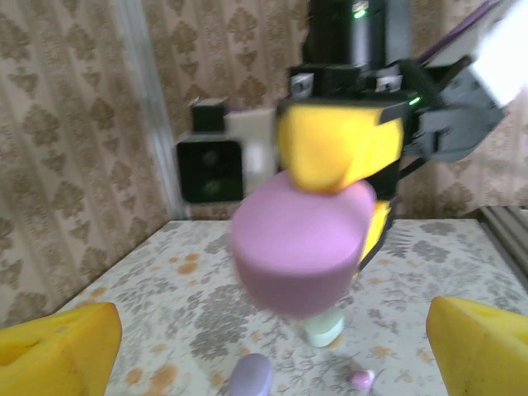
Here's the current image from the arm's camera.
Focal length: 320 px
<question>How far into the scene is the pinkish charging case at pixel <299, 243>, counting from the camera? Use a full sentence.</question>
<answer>Seen from the camera, the pinkish charging case at pixel <299, 243> lies at a depth of 8.6 cm.</answer>
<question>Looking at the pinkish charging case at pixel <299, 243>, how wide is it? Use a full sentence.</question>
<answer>A grasp on the pinkish charging case at pixel <299, 243> requires a jaw opening of about 3.7 cm.</answer>
